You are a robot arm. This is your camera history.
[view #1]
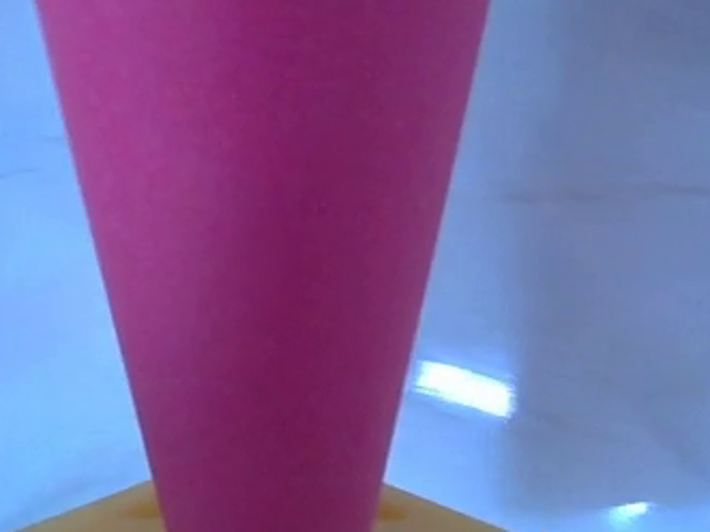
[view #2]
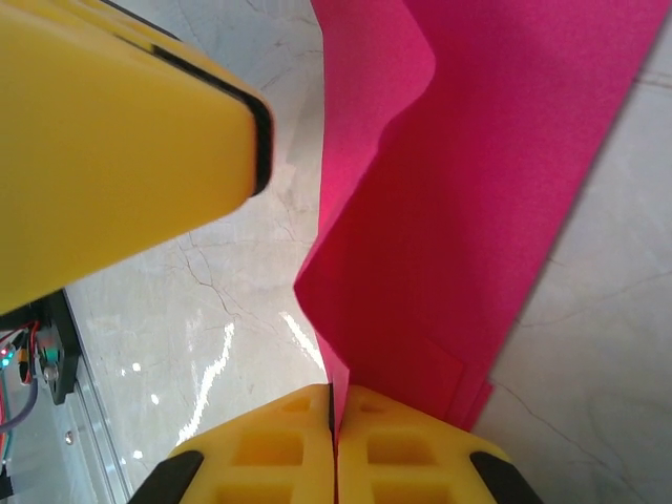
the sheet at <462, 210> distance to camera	2.8 inches.
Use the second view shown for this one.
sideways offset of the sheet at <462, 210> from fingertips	0.8 inches right.
